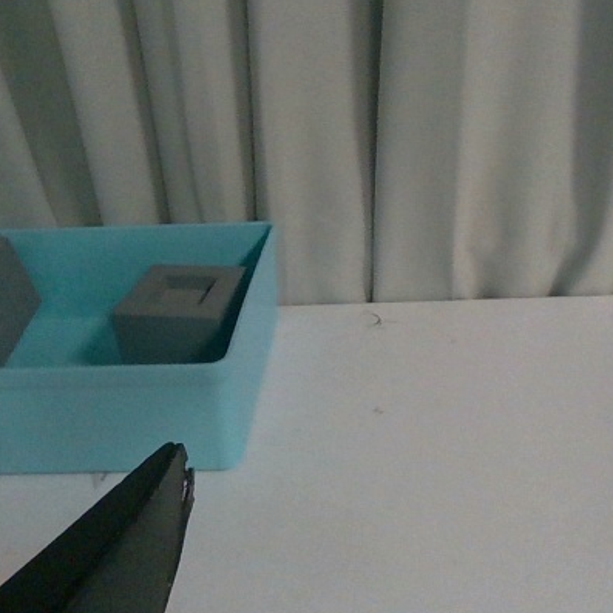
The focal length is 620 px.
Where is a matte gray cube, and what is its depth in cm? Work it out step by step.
Position in the image: (169, 321)
Edges: (113, 314), (226, 314)
Apparent span = 226 − 113 = 113 px
True span ≈ 9.1 cm
Distance from the camera = focal length × true span / apparent span = 620 × 9.1 / 113 = 49.9 cm
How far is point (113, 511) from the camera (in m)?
0.080
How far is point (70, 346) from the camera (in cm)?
59.9
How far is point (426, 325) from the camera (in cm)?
62.4
